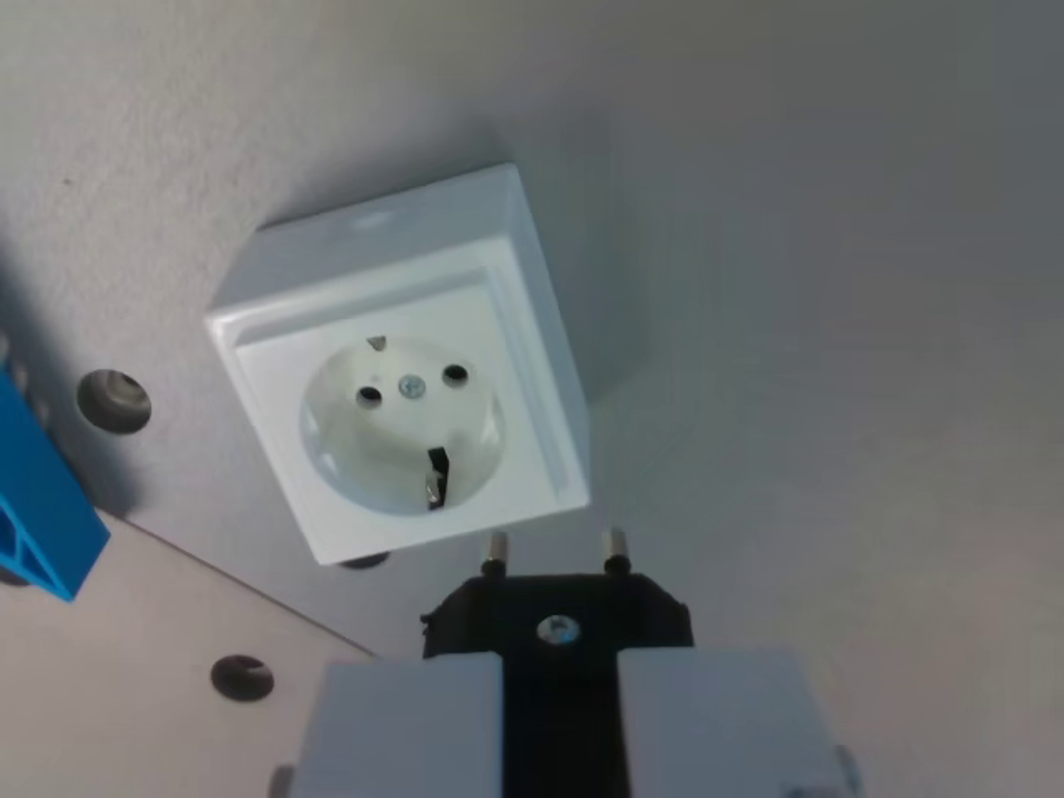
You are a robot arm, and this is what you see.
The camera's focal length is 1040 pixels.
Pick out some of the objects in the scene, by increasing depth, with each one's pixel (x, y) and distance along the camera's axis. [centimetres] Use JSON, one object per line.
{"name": "white power socket", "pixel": [403, 368], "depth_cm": 21.2}
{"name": "blue plastic part", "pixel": [52, 536], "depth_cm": 24.0}

